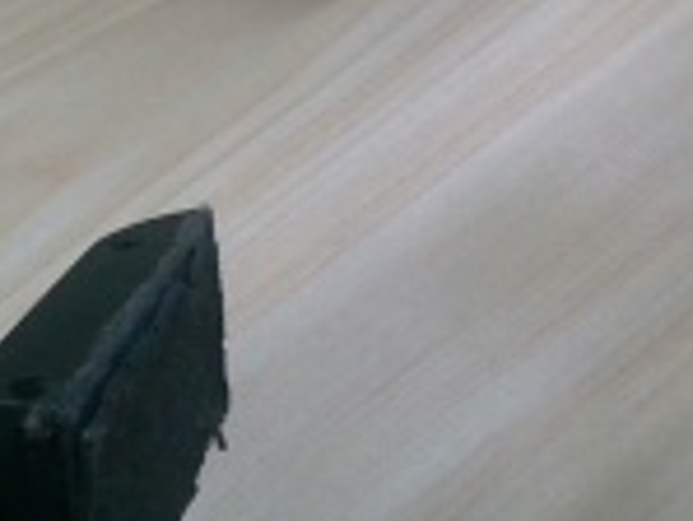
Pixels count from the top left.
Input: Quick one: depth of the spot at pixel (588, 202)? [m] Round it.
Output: 0.19 metres.
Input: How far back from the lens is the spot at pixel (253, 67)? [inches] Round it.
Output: 8 inches.
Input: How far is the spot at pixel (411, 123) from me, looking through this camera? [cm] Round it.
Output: 20 centimetres.
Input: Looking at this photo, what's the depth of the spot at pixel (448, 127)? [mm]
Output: 199 millimetres.
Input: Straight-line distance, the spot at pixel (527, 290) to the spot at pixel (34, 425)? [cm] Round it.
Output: 13 centimetres.
